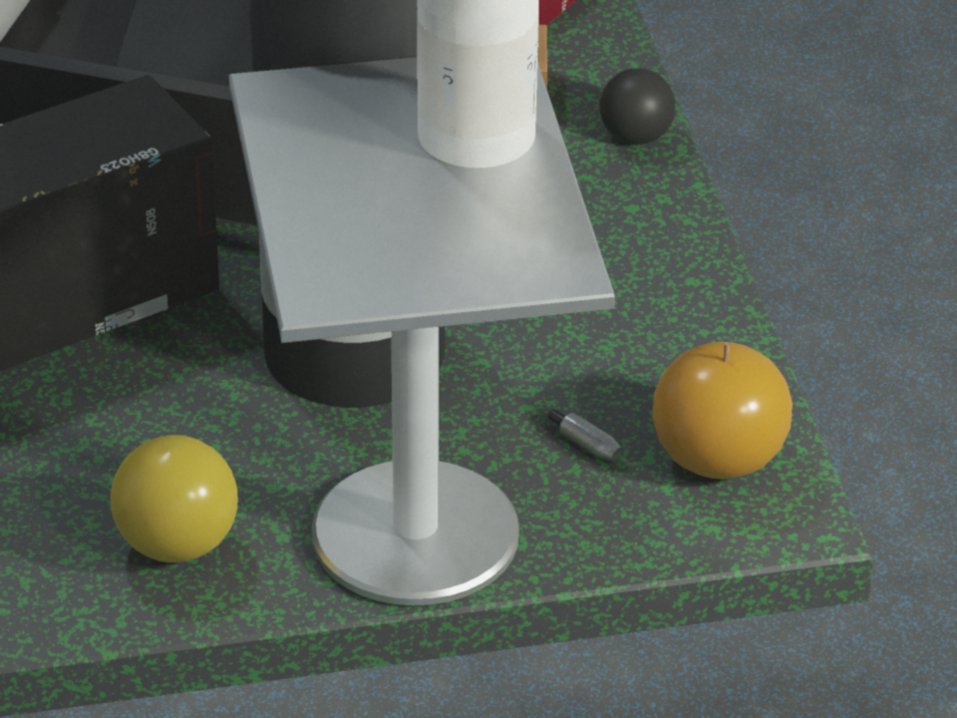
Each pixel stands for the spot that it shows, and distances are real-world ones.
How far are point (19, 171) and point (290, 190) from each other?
0.24 metres

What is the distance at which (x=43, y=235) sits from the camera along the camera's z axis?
62.92 inches

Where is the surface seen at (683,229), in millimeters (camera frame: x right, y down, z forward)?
(104, -66, 1723)

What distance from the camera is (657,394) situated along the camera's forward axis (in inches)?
61.41

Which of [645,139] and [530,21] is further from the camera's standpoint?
[645,139]

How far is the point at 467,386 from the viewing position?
162.6 cm

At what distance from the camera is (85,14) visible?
6.121 ft

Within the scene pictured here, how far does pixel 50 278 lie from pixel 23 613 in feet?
0.62

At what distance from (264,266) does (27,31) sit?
0.33 meters

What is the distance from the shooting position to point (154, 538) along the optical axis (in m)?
1.50

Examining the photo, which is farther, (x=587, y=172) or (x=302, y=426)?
(x=587, y=172)

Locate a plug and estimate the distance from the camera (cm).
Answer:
[587,436], 158.2 cm

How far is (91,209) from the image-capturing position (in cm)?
160.6

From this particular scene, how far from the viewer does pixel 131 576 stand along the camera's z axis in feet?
4.99

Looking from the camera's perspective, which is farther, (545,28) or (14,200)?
(545,28)

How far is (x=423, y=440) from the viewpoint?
1493 millimetres

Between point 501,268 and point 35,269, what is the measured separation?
0.33 meters

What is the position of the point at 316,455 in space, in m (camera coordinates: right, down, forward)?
(-0.076, 0.045, 1.586)
